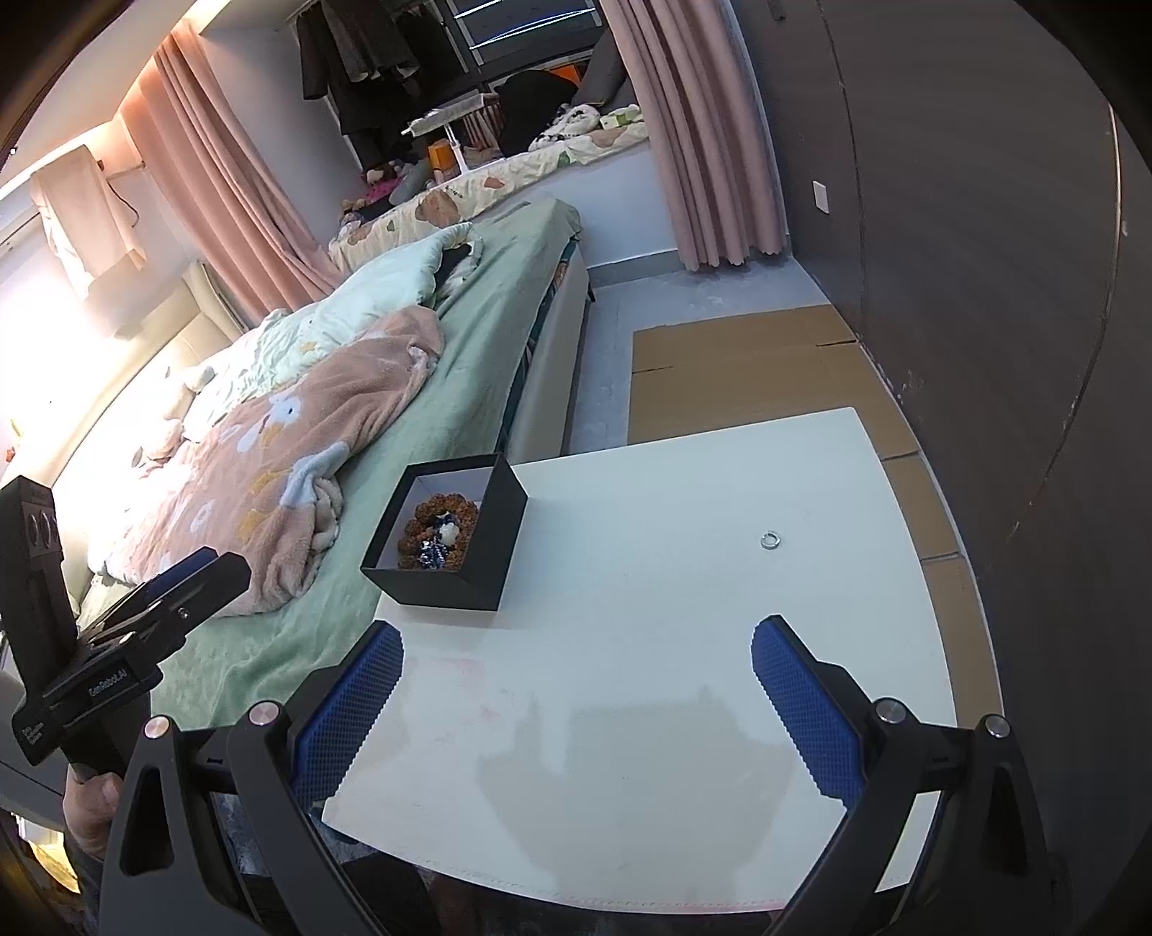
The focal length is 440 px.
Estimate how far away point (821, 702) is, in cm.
6.6
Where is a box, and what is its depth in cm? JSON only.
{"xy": [469, 584], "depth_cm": 31.3}
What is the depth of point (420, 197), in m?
1.508
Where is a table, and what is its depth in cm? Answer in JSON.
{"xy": [649, 721], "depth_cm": 25.0}
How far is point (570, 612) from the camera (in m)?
0.322
